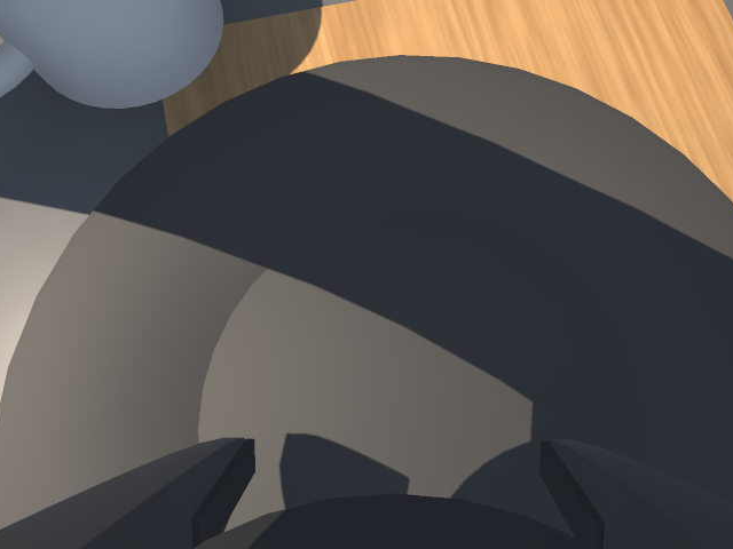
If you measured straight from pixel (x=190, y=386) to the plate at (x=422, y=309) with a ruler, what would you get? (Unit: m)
0.07 metres
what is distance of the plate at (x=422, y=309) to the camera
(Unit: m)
0.15 metres
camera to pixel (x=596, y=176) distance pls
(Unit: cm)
16 centimetres
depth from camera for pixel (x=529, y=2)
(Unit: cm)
19 centimetres
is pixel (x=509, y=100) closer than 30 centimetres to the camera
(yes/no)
yes
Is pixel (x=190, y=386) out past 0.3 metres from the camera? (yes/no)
no
